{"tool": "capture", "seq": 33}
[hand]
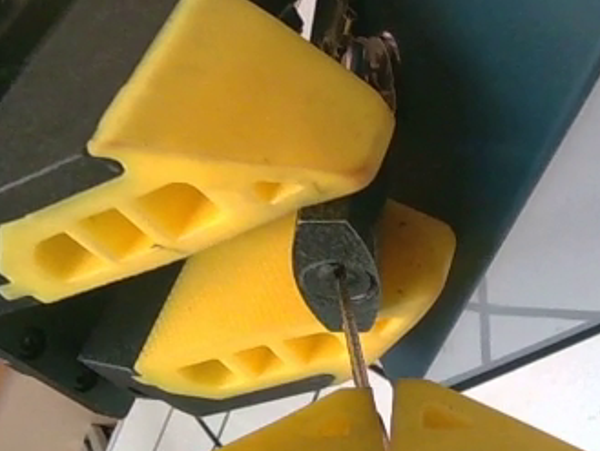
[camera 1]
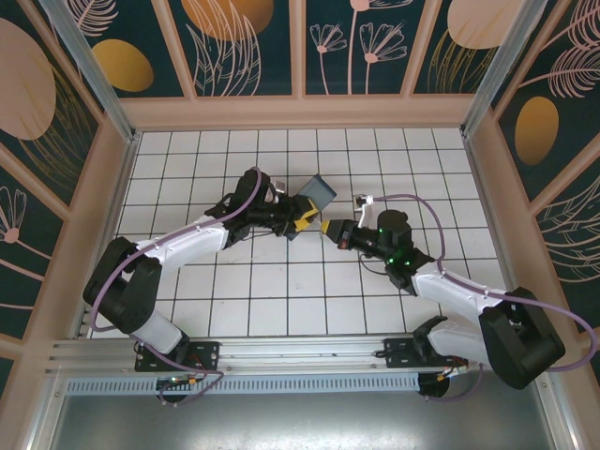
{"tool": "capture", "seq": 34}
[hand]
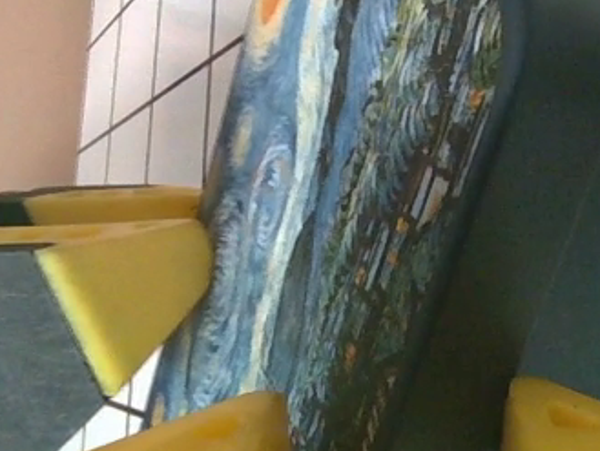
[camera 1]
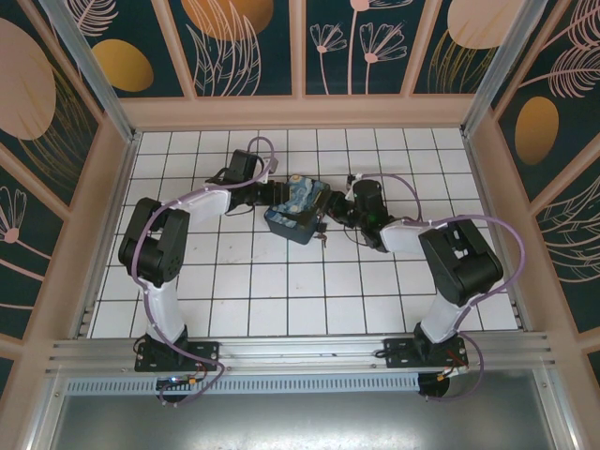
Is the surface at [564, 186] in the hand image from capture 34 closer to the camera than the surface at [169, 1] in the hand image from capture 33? Yep.
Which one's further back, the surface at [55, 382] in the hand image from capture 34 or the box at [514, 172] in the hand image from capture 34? The surface at [55, 382] in the hand image from capture 34.
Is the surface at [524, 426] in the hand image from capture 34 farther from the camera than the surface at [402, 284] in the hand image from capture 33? Nope.
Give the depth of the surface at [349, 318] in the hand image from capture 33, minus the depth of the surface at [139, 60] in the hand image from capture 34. -41.5 cm.
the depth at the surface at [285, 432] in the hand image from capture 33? 8.0 cm.
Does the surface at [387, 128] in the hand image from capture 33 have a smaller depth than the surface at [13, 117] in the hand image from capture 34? Yep.
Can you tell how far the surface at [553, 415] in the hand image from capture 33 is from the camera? 27.6 cm.
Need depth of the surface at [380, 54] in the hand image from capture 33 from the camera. 12.9 cm.
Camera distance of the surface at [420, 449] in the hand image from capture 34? 8.5 cm.
